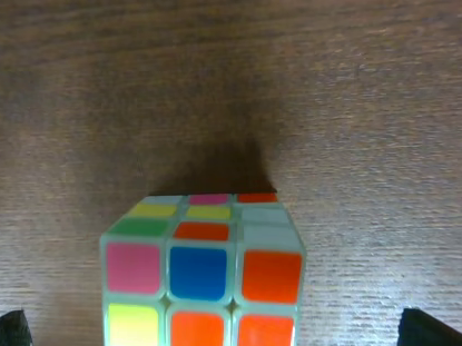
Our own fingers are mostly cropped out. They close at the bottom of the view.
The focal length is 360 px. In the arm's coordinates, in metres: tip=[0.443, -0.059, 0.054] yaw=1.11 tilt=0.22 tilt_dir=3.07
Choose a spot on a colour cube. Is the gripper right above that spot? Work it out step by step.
Colour cube: pixel (204, 255)
Going straight down, the gripper lands at: (206, 320)
Error right in the image ≈ -0.001 m
Error up in the image ≈ 0.020 m
Image right, in the arm's axes = (cos(yaw), sin(yaw)) = (cos(1.11), sin(1.11)) = (0.445, 0.896)
Image up, in the arm's axes = (-sin(yaw), cos(yaw)) = (-0.896, 0.445)
Move = error right × image right + error up × image up = -0.001 × (0.445, 0.896) + 0.020 × (-0.896, 0.445) = (-0.018, 0.008) m
Goal = tip + move = (0.443, -0.059) + (-0.018, 0.008) = (0.425, -0.051) m
Distance to move = √((-0.018)² + 0.008²) = 0.01970 m
Lined up (within 0.02 m)? 0.01970 < 0.02, so yes
